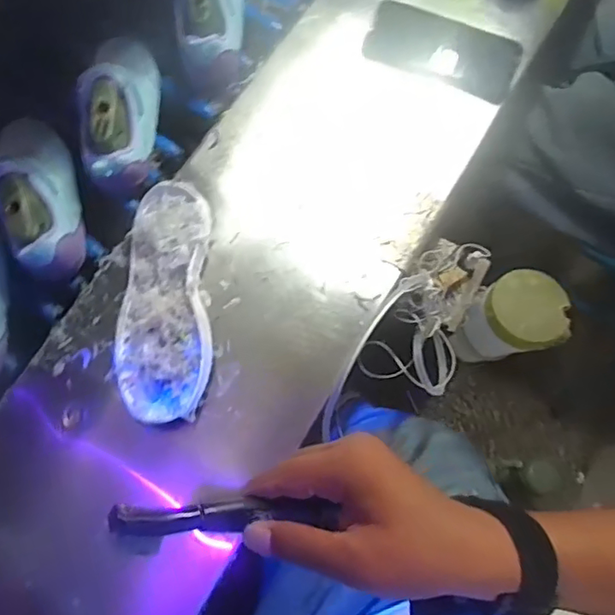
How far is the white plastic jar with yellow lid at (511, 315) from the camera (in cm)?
55.9
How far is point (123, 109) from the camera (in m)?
0.53
